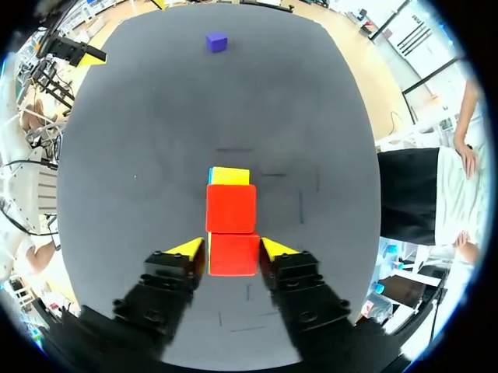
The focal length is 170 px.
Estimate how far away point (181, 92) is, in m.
0.225
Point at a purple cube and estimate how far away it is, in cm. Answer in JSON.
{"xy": [216, 40], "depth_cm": 21.2}
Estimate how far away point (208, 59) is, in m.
0.237
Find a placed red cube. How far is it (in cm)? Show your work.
Position in the image: (230, 203)
Edge pixels: (206, 209), (255, 209)
Span in pixels = 255 - 206 = 49 px
Physical span ~ 3.0 cm
Distance = focal length * physical span / span in pixels = 170 * 3.0 / 49 = 10.4 cm
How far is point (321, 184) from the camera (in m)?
0.236
